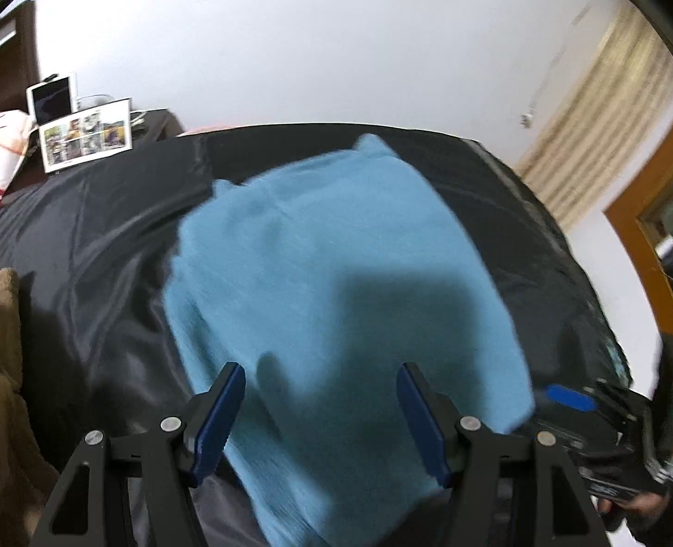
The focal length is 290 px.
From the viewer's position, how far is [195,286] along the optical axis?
0.155 metres

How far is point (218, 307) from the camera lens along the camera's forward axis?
0.152 m

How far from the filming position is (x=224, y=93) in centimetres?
67.3

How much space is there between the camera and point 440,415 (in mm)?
77

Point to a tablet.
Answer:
(52, 98)

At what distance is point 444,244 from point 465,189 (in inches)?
9.98

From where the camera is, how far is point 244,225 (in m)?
0.179

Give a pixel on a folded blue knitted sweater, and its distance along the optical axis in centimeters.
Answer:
(325, 274), 17.0 centimeters

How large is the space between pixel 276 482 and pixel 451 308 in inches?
5.84

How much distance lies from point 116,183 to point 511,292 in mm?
481

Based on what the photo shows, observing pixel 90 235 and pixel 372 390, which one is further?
pixel 90 235

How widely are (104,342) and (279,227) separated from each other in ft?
0.524

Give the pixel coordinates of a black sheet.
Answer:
(94, 255)

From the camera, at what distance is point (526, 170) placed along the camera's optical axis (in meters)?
0.959

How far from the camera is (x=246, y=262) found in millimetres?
167

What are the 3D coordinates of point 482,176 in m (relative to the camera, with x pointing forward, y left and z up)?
(0.453, -0.269, 0.182)

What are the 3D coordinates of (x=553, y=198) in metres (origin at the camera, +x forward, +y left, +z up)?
(0.851, -0.861, 0.310)

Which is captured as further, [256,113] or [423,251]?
[256,113]

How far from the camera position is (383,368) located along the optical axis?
0.487 ft

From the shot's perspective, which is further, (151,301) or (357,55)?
(357,55)
